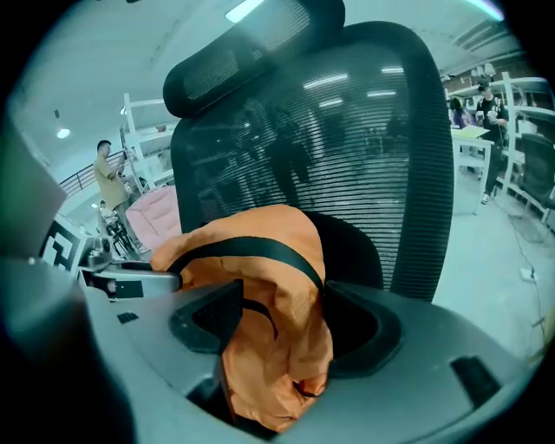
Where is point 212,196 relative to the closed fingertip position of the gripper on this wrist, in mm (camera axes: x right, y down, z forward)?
(-131, -96, 138)

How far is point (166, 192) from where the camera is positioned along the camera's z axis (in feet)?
3.541

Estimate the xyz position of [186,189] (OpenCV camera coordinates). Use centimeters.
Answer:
(-21.6, -6.5, 25.8)

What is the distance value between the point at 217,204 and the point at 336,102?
260 mm

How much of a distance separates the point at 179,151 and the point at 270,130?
0.788ft

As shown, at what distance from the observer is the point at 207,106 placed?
0.664 feet

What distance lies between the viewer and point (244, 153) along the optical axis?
0.202 meters

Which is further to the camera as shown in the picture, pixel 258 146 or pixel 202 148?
pixel 202 148

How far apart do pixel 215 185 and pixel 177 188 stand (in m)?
0.119

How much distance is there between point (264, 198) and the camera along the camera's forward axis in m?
0.207

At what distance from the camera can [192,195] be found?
25.8cm

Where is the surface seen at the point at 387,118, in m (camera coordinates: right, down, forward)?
(0.134, -0.125, 0.112)

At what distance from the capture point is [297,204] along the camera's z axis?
187 mm

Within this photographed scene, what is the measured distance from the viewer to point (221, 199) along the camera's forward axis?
0.779ft

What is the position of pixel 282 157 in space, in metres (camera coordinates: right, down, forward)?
(0.003, -0.088, 0.181)

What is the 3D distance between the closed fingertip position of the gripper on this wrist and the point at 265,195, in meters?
0.133

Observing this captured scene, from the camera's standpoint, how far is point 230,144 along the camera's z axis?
209 millimetres

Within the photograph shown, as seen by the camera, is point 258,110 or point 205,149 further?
point 205,149

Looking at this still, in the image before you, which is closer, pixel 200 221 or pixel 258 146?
pixel 258 146

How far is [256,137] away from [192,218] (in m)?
0.216

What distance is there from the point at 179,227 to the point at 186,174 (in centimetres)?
116.3

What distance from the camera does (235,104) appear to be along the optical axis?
187mm

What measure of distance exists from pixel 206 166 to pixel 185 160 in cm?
8.1
